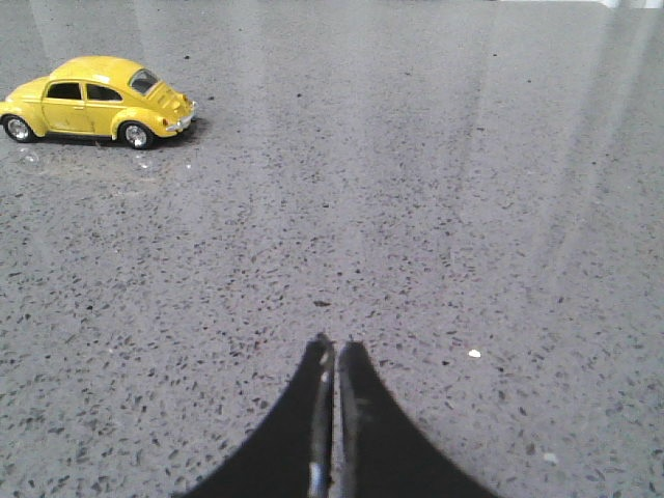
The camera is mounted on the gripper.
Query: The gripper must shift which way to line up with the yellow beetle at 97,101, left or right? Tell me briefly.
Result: Left, as far as I can tell.
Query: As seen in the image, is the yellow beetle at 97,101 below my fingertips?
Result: No.
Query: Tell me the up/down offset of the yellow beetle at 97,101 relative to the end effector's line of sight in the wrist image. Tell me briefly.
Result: The yellow beetle at 97,101 is 4.3 cm up.
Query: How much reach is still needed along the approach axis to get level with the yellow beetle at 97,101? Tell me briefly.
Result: 19.2 cm forward.
